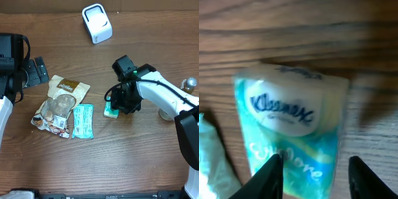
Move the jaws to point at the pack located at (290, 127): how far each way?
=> 1.5 cm to the left, 2.3 cm up
